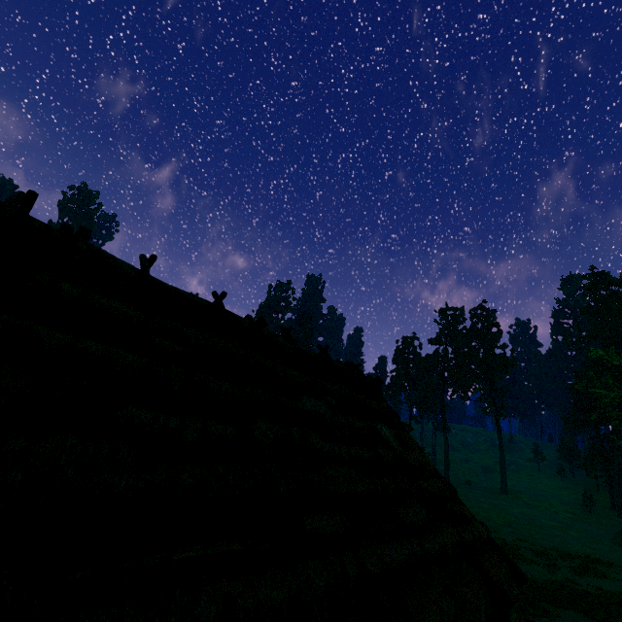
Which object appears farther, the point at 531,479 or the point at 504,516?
the point at 531,479

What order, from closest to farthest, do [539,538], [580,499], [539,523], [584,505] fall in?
[539,538] < [539,523] < [584,505] < [580,499]

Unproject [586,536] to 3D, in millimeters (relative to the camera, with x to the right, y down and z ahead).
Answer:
(29540, 24226, 33344)

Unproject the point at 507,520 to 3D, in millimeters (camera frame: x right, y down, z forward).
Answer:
(21852, 23255, 34531)

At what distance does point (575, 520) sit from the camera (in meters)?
45.6

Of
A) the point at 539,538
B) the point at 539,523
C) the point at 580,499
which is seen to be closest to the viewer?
the point at 539,538

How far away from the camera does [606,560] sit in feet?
84.0

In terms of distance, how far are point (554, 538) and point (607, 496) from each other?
44592 millimetres

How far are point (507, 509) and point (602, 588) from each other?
27.8 meters

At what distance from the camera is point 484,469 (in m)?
74.4

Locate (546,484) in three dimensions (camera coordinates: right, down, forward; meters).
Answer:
(48.64, 35.80, 64.19)

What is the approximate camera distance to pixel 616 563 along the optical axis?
2511cm

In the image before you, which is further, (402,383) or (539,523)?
(402,383)

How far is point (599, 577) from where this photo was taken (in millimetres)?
19453

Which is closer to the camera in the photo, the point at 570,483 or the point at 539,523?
the point at 539,523

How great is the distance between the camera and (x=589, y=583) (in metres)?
18.1

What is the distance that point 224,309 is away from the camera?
6809 mm

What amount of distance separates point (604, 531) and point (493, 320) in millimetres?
37891

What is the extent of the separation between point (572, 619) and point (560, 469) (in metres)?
71.8

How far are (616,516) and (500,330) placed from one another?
3328 cm

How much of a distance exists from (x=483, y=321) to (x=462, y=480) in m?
33.7

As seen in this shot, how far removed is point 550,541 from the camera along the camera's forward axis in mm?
29250

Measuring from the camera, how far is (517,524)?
33.5 m
